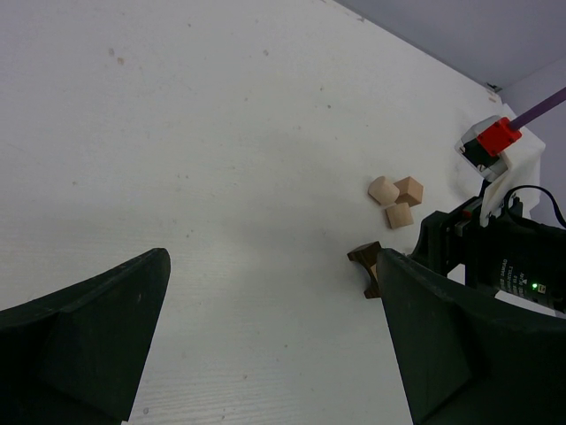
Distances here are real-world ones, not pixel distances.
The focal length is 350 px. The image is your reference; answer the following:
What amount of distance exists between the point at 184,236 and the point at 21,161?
13.7 centimetres

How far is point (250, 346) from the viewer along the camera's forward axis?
0.32 meters

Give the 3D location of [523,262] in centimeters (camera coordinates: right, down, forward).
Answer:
(18.4, 3.7, 26.6)

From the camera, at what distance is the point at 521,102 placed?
77.3 centimetres

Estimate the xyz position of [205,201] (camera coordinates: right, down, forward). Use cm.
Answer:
(-8.1, -1.4, 33.7)

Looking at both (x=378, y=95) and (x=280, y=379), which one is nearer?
(x=280, y=379)

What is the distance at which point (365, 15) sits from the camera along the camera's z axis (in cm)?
59.1

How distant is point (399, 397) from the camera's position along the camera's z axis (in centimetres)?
40.0

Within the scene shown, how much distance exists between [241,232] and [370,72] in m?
0.36

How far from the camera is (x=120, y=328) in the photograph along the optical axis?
111mm

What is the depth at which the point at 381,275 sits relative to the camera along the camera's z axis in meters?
0.14

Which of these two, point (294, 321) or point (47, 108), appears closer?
point (47, 108)

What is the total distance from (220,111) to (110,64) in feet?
0.37

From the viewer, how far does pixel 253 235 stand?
0.35 m

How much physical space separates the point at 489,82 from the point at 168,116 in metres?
0.75

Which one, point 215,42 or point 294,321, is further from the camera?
point 215,42

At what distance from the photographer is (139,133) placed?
320 millimetres
